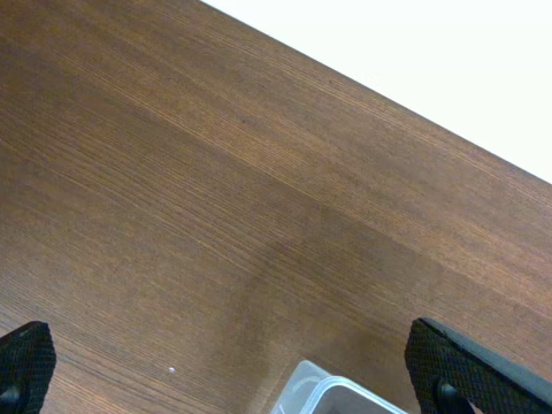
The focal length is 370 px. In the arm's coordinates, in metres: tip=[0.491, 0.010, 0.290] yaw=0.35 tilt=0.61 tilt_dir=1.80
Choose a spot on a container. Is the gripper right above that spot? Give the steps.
Container: at (320, 392)
Where the gripper would land: (207, 282)
Error right in the picture ≈ 0.088 m
Error up in the picture ≈ -0.078 m
Picture right, in the arm's axes = (cos(yaw), sin(yaw)) = (cos(0.35), sin(0.35)) = (0.939, 0.343)
Picture up, in the arm's axes = (-sin(yaw), cos(yaw)) = (-0.343, 0.939)
Move = error right × picture right + error up × picture up = 0.088 × (0.939, 0.343) + (-0.078) × (-0.343, 0.939) = (0.109, -0.043) m
New position = tip + move = (0.491, 0.010) + (0.109, -0.043) = (0.600, -0.033) m
Distance to move = √(0.109² + (-0.043)²) = 0.117 m
Lined up (within 0.02 m)? 0.117 ≥ 0.02, so no
